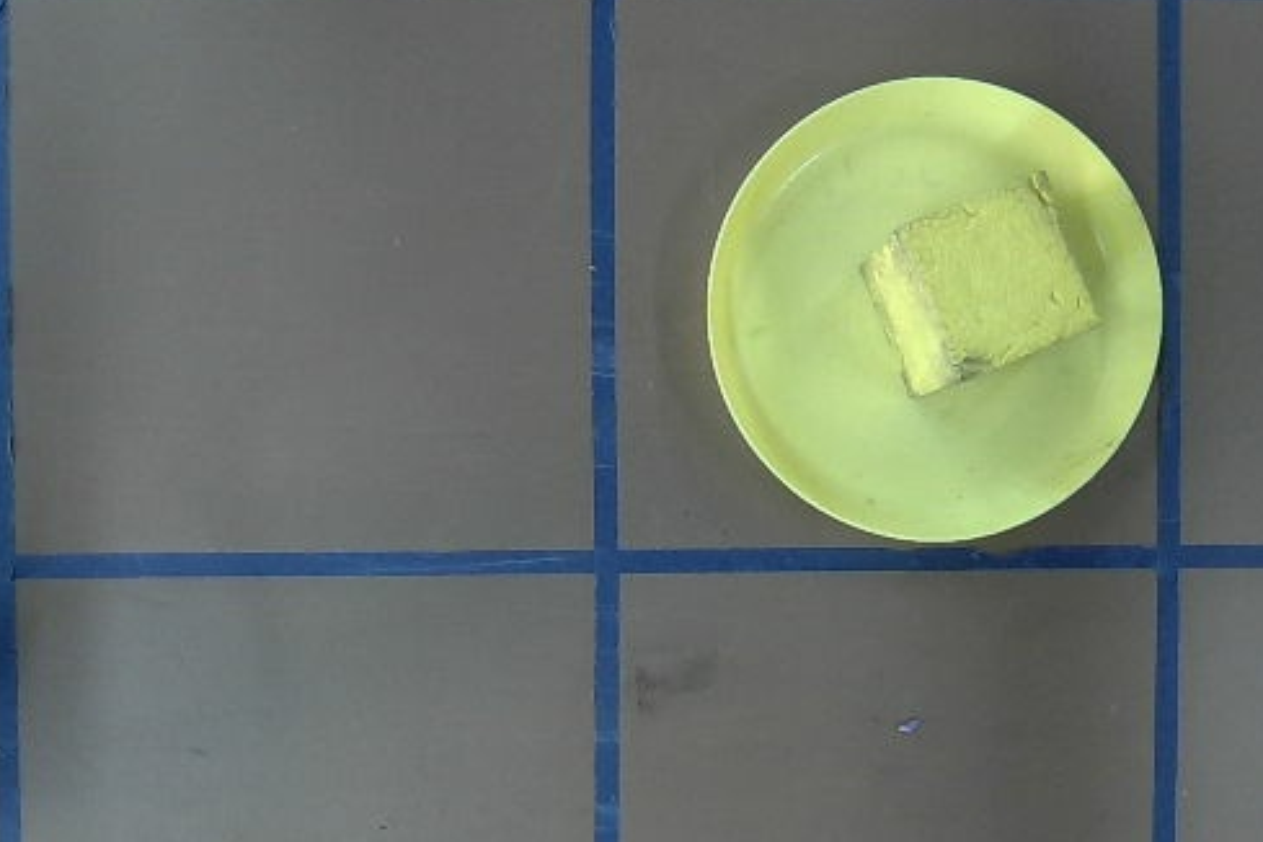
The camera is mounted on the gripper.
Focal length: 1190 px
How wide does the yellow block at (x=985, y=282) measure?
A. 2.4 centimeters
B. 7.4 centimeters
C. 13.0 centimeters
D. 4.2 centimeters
B.
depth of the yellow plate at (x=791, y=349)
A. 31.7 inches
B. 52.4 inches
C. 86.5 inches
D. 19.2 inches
D.
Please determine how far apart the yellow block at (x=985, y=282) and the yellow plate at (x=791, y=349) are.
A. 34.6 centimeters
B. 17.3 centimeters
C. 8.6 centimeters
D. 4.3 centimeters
C.
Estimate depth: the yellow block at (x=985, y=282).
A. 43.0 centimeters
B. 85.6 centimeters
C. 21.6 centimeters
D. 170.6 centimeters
A.
